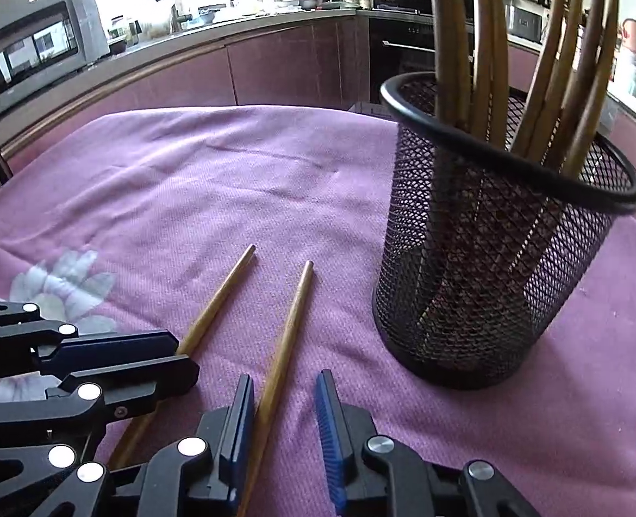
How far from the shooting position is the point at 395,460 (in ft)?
0.223

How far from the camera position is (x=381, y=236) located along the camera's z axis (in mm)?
181

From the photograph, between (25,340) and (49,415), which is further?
(25,340)

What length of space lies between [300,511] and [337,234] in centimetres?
13.6

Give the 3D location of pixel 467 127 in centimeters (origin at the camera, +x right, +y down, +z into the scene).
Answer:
(5.6, -4.9, 10.8)

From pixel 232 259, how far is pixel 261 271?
19 mm

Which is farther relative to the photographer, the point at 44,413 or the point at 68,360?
the point at 68,360

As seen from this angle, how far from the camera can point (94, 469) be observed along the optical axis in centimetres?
5.2

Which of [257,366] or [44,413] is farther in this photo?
[257,366]

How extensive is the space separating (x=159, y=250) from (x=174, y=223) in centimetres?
2.5

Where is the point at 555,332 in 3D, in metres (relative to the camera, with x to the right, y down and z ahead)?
(0.121, 0.032, 0.133)

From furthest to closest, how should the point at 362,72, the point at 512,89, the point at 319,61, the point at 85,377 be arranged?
1. the point at 362,72
2. the point at 319,61
3. the point at 512,89
4. the point at 85,377

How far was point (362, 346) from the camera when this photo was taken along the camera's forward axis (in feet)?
0.435

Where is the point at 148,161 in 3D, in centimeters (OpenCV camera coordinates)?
(-14.8, -9.2, 26.4)

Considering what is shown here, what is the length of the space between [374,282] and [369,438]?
0.296 ft

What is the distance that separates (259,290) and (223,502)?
107mm

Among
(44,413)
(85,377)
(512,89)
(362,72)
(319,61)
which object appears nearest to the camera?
(44,413)

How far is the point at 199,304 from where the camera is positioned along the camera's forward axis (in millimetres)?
151

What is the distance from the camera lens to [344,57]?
1792 mm

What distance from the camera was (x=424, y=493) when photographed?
5.6cm

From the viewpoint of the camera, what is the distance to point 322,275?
16.2cm

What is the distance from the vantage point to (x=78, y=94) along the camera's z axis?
47.3cm

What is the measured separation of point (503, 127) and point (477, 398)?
0.339ft
